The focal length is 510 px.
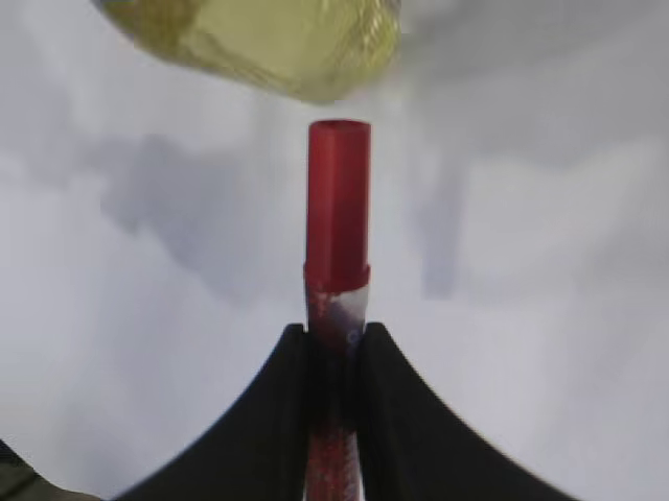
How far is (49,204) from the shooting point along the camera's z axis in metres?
0.342

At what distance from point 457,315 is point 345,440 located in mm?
146

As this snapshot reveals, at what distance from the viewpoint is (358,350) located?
0.108 meters

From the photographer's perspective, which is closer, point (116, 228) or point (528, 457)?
point (528, 457)

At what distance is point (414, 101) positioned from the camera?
0.805 ft

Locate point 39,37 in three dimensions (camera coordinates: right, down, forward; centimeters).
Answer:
(-18.7, -12.2, 32.5)

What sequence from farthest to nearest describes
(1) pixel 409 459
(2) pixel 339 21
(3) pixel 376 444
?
1. (2) pixel 339 21
2. (3) pixel 376 444
3. (1) pixel 409 459

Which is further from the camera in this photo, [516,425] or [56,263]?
[56,263]

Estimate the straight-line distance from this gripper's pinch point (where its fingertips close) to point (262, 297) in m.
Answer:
0.173

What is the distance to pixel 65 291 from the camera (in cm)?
34.6

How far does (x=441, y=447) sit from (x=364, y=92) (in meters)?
0.207

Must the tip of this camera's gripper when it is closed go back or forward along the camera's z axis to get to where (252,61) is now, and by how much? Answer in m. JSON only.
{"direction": "forward", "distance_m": 0.048}

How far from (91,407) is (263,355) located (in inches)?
5.70

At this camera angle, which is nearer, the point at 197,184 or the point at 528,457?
the point at 528,457

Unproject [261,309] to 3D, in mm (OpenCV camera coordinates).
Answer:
(-42, 45, 290)

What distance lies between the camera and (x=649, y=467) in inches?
8.83

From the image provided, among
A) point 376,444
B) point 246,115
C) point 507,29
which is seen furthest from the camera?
point 246,115

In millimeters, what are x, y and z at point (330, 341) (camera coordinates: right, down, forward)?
(-1, 23, 105)

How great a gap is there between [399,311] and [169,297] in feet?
0.473

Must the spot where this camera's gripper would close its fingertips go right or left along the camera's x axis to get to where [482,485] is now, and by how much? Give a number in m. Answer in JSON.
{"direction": "right", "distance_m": 0.018}

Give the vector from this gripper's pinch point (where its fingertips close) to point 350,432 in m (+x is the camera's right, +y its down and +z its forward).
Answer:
(0.004, 0.019, -0.007)

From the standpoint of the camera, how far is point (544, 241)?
0.759 ft

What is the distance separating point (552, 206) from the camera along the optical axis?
9.00 inches

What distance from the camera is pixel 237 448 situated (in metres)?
0.071

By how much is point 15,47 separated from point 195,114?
0.478ft

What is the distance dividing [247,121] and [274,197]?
0.145 feet

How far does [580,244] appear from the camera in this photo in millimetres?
226
